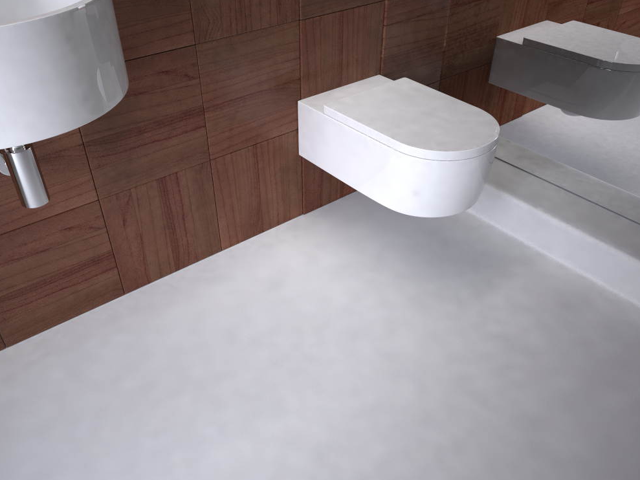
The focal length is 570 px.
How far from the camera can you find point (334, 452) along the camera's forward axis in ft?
4.00

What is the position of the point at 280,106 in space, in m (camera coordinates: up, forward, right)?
(0.38, 1.64, -0.11)

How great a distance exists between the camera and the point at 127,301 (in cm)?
159

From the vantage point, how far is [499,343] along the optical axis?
1.47 meters

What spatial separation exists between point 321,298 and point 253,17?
762 mm

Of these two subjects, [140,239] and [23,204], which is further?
[140,239]

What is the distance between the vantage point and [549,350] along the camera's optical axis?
145 cm

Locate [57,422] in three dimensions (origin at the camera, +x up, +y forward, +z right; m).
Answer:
(-0.41, 1.28, -0.58)

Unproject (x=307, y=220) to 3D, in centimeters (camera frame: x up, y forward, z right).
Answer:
(7, 190, -4)

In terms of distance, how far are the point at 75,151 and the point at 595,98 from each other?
1387mm

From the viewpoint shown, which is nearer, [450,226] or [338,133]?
[338,133]

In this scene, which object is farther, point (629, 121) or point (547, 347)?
point (629, 121)

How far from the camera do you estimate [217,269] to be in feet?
5.58

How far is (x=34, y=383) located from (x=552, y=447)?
46.8 inches

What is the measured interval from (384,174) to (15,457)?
3.49ft

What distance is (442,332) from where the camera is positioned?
1.50 metres

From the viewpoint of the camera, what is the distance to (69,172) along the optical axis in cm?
133

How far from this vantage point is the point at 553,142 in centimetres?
178

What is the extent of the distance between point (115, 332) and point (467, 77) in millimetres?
1373

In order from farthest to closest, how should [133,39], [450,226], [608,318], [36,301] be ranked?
[450,226], [608,318], [36,301], [133,39]

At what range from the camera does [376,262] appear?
1.73 m

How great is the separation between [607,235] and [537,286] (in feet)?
0.80

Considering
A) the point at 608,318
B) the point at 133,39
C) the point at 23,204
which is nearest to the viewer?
the point at 23,204
